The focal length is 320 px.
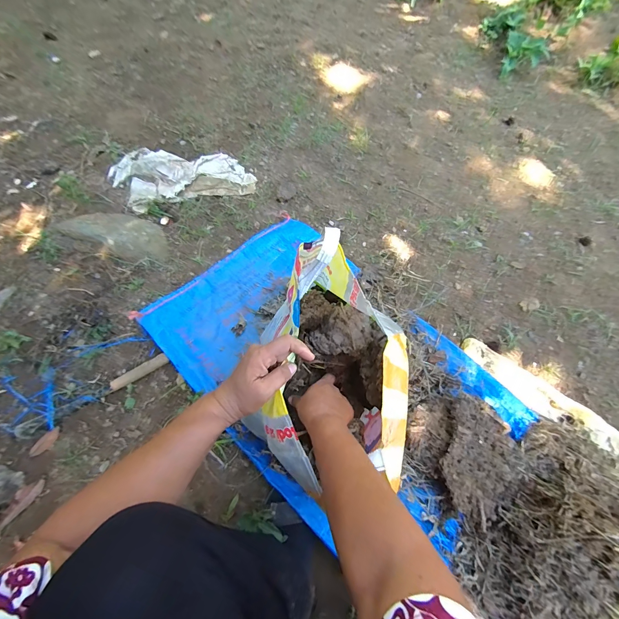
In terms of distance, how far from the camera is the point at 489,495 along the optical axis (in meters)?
0.519

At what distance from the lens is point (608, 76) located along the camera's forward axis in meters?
1.276

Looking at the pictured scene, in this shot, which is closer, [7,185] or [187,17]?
[7,185]

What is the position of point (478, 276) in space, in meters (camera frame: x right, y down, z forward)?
(0.432, -0.086, 0.819)

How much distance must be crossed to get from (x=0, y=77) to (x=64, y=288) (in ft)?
3.362

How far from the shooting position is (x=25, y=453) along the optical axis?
61.1 centimetres

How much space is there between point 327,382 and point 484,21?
187.0 cm

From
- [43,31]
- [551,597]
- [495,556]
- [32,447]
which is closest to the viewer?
[551,597]

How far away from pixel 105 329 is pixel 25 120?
939 millimetres

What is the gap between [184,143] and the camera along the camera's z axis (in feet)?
3.392

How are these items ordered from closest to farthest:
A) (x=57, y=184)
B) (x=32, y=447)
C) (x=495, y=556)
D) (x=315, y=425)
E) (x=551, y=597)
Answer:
(x=315, y=425), (x=551, y=597), (x=495, y=556), (x=32, y=447), (x=57, y=184)

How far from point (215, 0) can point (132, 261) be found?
1567 mm

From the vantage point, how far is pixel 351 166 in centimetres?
98.1

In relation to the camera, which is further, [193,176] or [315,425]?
[193,176]

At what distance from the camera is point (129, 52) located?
128.8 cm

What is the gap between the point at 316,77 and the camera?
3.943 feet

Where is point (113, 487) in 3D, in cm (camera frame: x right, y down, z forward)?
(-19.4, 17.6, 31.5)

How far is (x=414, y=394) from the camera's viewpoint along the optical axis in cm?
66.6

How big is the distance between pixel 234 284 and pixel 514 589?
2.516 ft

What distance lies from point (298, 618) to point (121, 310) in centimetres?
66.7

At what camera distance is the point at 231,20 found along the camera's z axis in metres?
1.421

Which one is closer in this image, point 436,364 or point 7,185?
point 436,364

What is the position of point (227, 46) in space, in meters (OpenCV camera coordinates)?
(-0.337, -1.080, 1.294)
